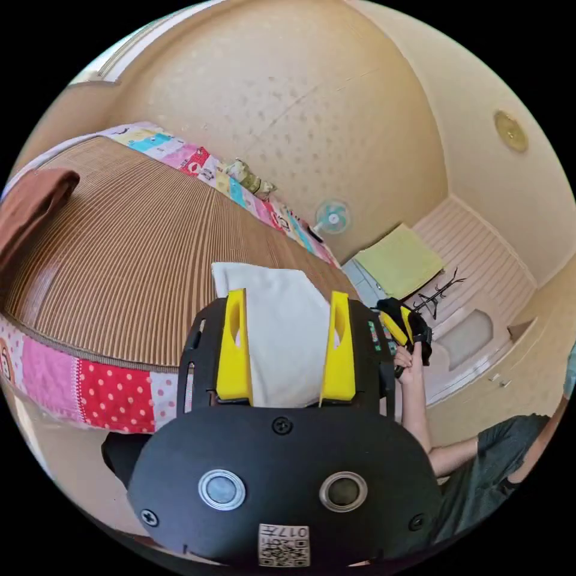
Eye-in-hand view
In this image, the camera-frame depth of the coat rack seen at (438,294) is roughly 217.3 centimeters.
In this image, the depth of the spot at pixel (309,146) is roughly 143.2 centimeters.
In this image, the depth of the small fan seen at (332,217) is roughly 186.5 centimeters.
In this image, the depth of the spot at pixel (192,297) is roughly 38.6 centimeters.
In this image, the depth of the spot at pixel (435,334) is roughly 213.3 centimeters.
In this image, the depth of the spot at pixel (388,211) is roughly 238.1 centimeters.
